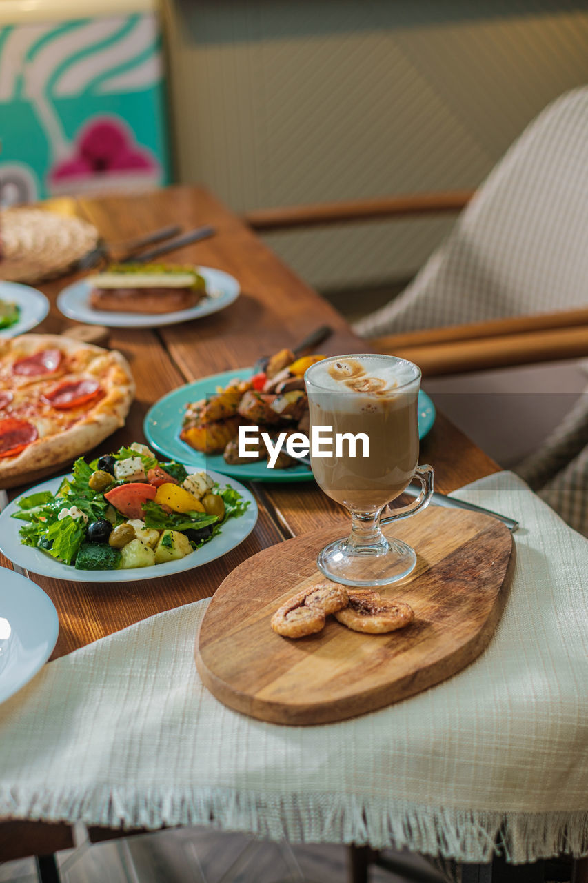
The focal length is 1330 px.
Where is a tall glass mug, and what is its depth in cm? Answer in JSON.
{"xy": [373, 473], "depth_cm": 90.7}
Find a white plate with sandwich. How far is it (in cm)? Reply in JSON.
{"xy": [147, 296], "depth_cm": 145.2}
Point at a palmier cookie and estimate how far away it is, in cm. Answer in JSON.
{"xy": [309, 610], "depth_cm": 86.8}
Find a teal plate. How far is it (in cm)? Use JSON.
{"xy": [249, 472], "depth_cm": 107.3}
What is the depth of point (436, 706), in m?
0.829
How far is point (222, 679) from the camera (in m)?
0.835
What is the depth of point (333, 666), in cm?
83.8
